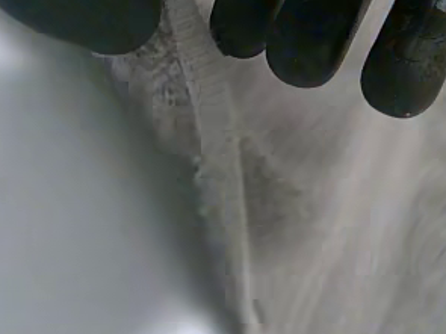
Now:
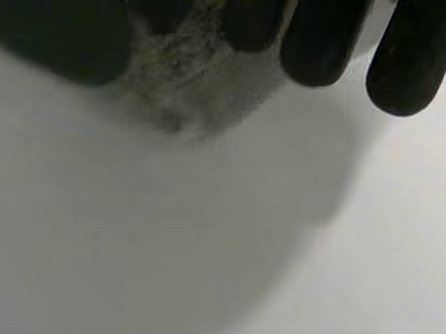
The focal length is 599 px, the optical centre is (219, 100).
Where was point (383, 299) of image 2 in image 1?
out of view
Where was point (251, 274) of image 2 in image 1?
out of view
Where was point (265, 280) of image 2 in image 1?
out of view
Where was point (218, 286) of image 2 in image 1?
out of view
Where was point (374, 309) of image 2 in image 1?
out of view
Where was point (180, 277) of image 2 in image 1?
out of view
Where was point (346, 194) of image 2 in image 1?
out of view
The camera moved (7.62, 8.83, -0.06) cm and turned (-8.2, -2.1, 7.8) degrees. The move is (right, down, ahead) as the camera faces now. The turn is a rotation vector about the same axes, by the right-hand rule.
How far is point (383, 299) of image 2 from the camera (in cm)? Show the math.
In image 1: out of view, so can't triangulate
Estimated depth ≈ 13.3 cm
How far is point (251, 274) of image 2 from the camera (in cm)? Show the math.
In image 1: out of view, so can't triangulate
Estimated depth ≈ 12.2 cm
